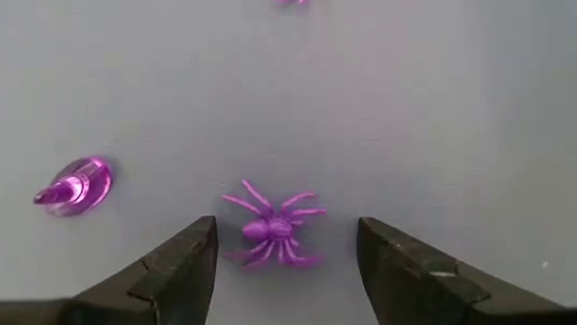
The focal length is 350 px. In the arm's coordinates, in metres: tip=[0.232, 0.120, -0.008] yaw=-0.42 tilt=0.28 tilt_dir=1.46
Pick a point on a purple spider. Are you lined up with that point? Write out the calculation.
Purple spider: pixel (271, 228)
Where the gripper would land: (289, 233)
Offset right in the image ≈ -0.005 m
Offset up in the image ≈ 0.002 m
Image right, in the arm's axes = (cos(yaw), sin(yaw)) = (cos(-0.42), sin(-0.42)) = (0.913, -0.408)
Image up, in the arm's axes = (-sin(yaw), cos(yaw)) = (0.408, 0.913)
Move = offset right · image right + offset up · image up = -0.005 · (0.913, -0.408) + 0.002 · (0.408, 0.913) = (-0.004, 0.004) m
Target = tip + move = (0.232, 0.120) + (-0.004, 0.004) = (0.228, 0.124) m
Length of the move = √((-0.004)² + 0.004²) = 0.006 m
Lined up (within 0.02 m)? 0.006 < 0.02, so yes
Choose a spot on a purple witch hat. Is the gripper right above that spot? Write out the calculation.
Purple witch hat: pixel (73, 184)
Where the gripper would land: (289, 233)
Offset right in the image ≈ -0.064 m
Offset up in the image ≈ 0.015 m
Image right, in the arm's axes = (cos(yaw), sin(yaw)) = (cos(-0.42), sin(-0.42)) = (0.913, -0.408)
Image up, in the arm's axes = (-sin(yaw), cos(yaw)) = (0.408, 0.913)
Move = offset right · image right + offset up · image up = -0.064 · (0.913, -0.408) + 0.015 · (0.408, 0.913) = (-0.052, 0.040) m
Target = tip + move = (0.232, 0.120) + (-0.052, 0.040) = (0.180, 0.160) m
Length of the move = √((-0.052)² + 0.040²) = 0.066 m
Lined up (within 0.02 m)? 0.066 ≥ 0.02, so no
